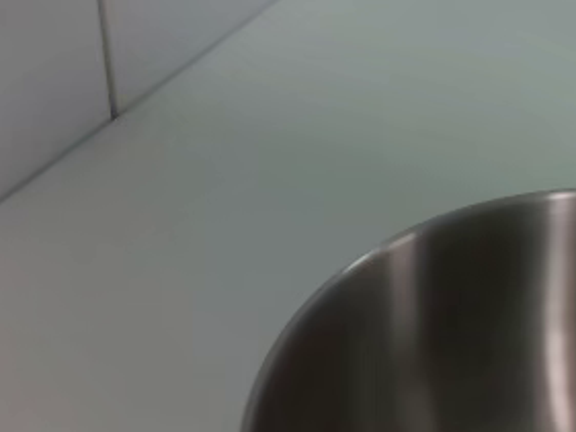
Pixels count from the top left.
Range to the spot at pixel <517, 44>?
The camera's distance to the spot at pixel <517, 44> comes out to 63.7 centimeters.
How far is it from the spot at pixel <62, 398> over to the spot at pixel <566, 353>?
distance from the spot at pixel <62, 398> to the spot at pixel <566, 353> is roughly 17.4 centimeters
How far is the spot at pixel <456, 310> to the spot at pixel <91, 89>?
The estimated distance from the spot at pixel <91, 89> to the spot at pixel <456, 310> is 25.2 centimeters.
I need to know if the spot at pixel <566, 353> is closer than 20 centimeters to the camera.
no
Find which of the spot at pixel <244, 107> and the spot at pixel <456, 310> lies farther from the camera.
Between the spot at pixel <244, 107> and the spot at pixel <456, 310>, the object deeper in the scene is the spot at pixel <244, 107>.
